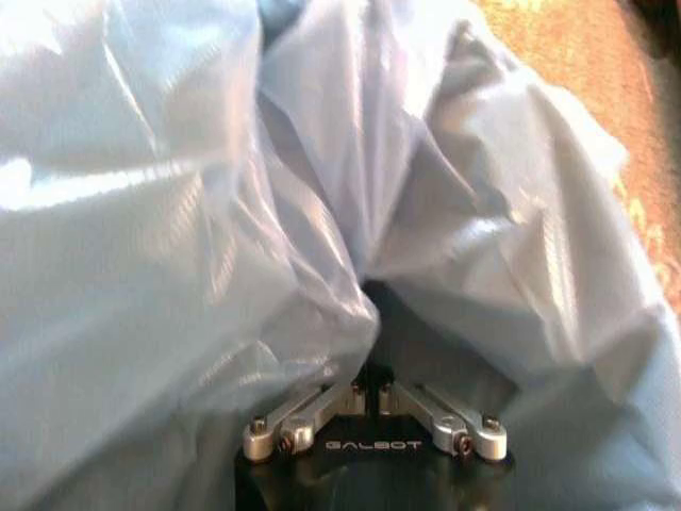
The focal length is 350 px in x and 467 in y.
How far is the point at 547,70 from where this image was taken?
17.87 inches

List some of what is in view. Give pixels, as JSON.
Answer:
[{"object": "crinkly garbage bag", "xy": [192, 245]}]
